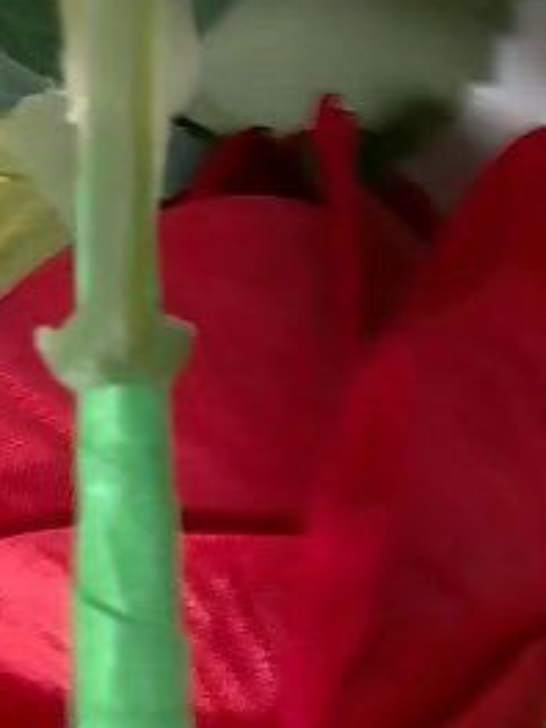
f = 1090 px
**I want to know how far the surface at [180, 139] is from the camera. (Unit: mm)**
126mm

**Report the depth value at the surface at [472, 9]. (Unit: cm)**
10.2cm

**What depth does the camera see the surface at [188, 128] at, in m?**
0.126m

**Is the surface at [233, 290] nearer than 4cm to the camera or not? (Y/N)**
N

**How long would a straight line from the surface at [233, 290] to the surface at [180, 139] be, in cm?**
4.3cm

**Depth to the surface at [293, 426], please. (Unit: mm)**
85mm

